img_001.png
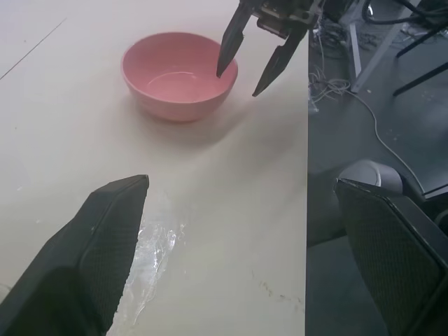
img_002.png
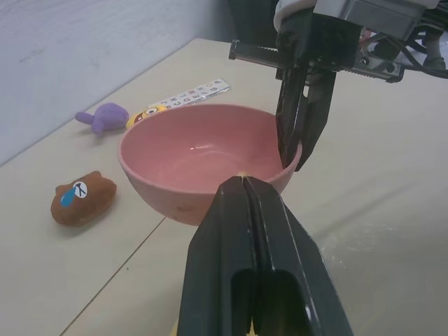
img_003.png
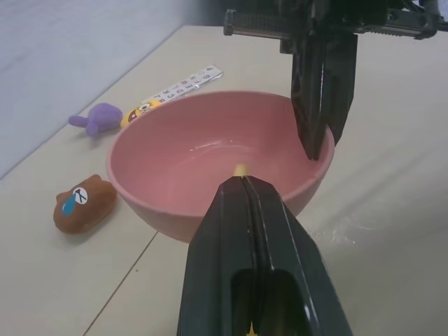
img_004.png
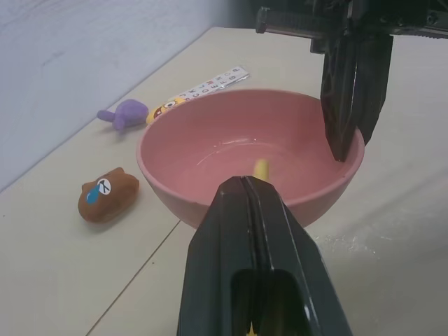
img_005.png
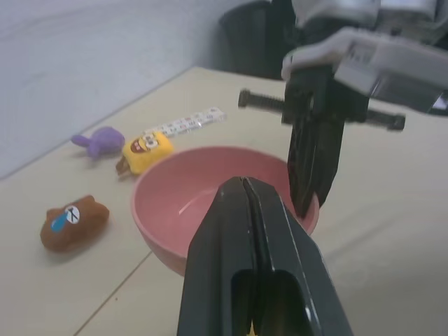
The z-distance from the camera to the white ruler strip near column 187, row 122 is 26 in.
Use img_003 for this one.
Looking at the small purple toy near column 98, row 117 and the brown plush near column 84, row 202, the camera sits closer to the brown plush.
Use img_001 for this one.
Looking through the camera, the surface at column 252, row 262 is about 9 in away.
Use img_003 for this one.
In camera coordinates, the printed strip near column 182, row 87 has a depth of 25 in.
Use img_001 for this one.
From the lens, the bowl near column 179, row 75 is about 14 in away.
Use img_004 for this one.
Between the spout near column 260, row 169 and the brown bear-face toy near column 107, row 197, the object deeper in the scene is the brown bear-face toy.
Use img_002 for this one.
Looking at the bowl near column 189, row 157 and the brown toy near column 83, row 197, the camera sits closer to the bowl.
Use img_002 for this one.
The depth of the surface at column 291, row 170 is 6 in.
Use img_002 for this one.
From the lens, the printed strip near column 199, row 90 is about 26 in away.
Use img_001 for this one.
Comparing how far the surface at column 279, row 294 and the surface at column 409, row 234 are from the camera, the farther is the surface at column 279, row 294.
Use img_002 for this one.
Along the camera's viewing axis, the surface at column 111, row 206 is 17 in out.
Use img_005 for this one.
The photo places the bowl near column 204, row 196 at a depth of 9 in.
